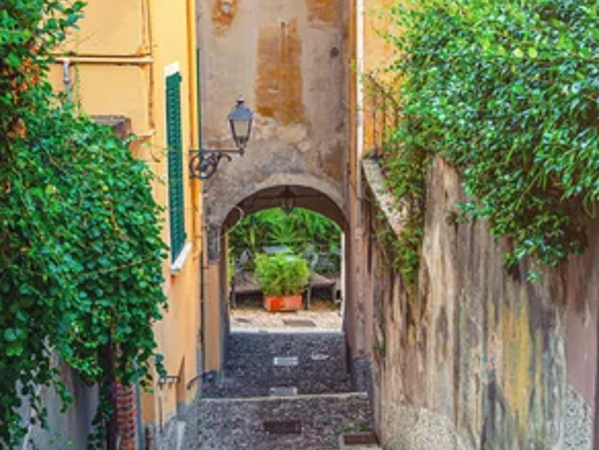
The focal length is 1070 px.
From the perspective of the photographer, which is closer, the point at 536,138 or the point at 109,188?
the point at 536,138

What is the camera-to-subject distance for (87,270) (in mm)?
6347

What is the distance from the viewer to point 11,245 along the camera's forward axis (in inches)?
184

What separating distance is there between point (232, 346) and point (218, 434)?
5.76 metres

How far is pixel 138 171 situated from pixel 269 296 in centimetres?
1697

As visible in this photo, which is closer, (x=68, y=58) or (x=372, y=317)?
(x=68, y=58)

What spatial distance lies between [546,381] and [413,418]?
17.3ft

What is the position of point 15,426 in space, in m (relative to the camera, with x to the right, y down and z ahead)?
(-1.34, 0.95, 4.98)

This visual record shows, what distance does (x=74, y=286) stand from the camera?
547cm

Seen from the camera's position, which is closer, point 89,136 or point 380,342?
point 89,136

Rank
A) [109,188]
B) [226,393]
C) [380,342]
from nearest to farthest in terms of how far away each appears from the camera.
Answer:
[109,188] → [380,342] → [226,393]

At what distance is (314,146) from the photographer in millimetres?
17859

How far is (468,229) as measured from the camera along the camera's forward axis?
27.6 ft

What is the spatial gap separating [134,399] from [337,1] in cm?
896

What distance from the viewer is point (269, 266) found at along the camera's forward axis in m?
23.9

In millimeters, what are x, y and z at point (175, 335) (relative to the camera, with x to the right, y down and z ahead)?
(-1484, 1324, 12710)

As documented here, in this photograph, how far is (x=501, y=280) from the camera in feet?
24.1

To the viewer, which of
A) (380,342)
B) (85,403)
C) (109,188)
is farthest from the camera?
(380,342)

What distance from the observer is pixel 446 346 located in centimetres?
949

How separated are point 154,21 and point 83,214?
4385 millimetres

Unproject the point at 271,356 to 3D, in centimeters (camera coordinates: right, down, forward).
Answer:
(-53, 251, 2036)

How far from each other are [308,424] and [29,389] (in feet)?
35.2

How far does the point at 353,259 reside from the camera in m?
18.6
